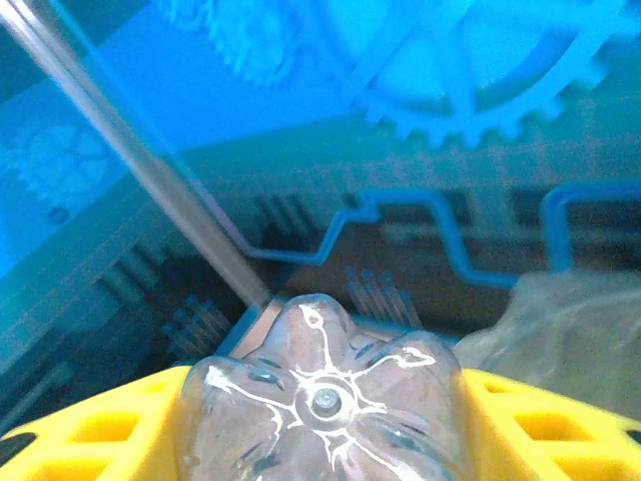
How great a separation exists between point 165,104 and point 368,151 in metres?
0.356

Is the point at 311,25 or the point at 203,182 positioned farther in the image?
the point at 203,182

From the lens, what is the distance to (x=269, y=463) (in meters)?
0.066

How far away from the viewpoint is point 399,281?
60.8 centimetres

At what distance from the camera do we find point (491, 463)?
0.057 meters

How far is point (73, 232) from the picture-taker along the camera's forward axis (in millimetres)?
674

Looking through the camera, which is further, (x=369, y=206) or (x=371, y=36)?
(x=369, y=206)

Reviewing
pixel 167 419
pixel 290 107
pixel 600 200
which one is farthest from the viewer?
pixel 290 107

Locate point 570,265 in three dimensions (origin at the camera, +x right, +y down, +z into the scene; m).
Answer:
(0.263, 0.022, 0.412)

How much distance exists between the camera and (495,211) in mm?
416

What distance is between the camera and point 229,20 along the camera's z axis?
429mm

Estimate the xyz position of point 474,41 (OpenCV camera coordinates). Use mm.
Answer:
(122, -162, 310)

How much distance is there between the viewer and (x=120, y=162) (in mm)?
725

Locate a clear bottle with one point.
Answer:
(326, 402)

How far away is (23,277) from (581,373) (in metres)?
0.755

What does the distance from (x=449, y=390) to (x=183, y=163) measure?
723 millimetres

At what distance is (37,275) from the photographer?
638mm

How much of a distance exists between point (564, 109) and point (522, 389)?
0.309 m
